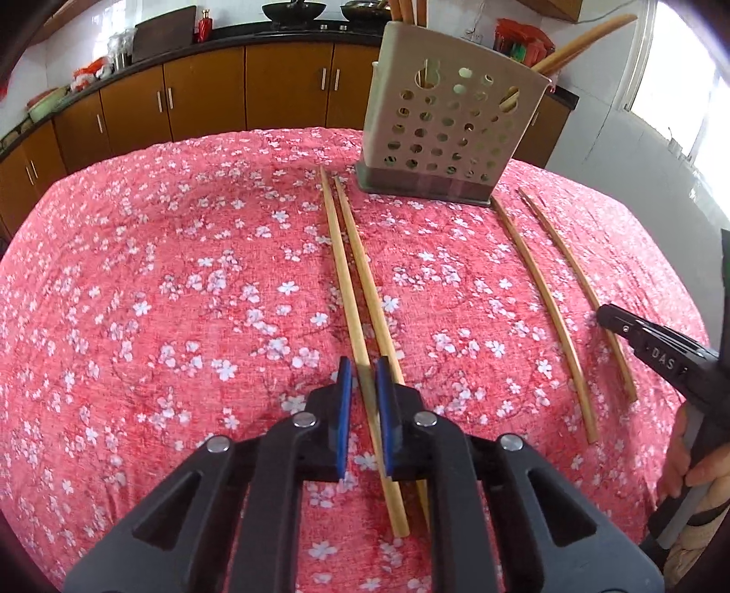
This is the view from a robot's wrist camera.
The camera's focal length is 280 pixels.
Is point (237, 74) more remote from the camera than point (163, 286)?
yes

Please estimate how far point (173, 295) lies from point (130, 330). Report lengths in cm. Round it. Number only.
3

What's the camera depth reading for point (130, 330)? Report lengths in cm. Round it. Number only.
12

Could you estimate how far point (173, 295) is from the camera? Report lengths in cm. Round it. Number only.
14

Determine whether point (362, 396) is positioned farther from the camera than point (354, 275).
no

